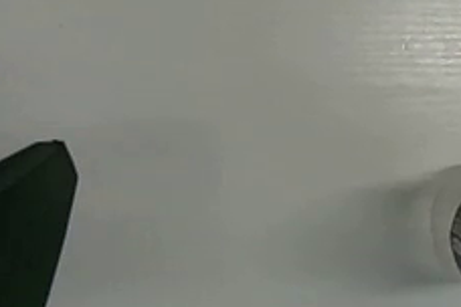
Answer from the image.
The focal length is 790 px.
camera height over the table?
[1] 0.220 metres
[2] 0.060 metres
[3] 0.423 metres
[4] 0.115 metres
[3]
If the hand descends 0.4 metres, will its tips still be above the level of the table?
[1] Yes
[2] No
[2]
